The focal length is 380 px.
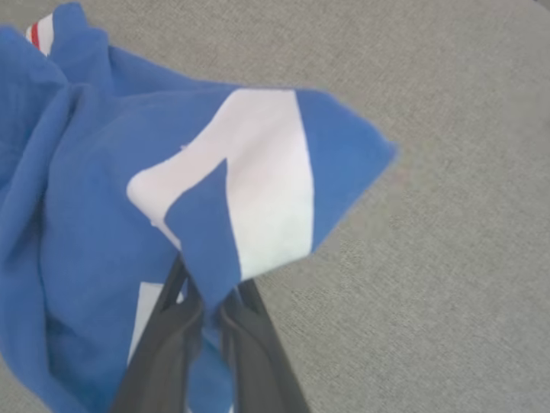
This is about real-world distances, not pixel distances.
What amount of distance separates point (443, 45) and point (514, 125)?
0.238 ft

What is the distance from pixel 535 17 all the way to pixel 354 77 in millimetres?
165

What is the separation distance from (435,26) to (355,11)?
2.33 inches

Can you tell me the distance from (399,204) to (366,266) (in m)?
0.045

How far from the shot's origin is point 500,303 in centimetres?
26.1

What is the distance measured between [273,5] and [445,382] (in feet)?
0.864

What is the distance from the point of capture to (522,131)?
0.292 metres

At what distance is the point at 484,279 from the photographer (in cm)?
26.1

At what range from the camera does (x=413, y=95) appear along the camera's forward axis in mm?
278

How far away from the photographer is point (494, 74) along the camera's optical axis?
0.300m

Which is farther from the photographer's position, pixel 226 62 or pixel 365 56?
pixel 365 56

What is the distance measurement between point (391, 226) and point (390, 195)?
0.76 inches

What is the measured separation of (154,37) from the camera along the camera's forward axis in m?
0.243

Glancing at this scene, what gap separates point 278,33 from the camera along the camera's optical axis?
26.4 centimetres

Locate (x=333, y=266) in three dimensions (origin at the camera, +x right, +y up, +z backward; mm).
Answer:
(35, -37, -240)

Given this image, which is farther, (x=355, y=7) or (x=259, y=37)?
(x=355, y=7)

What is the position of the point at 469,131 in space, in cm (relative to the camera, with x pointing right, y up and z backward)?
(12.6, 4.9, -28.2)

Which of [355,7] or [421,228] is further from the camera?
[355,7]

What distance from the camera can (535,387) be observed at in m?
0.259

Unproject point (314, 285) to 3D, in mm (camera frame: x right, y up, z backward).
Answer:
(23, -48, -236)

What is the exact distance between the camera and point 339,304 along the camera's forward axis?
23.7 cm
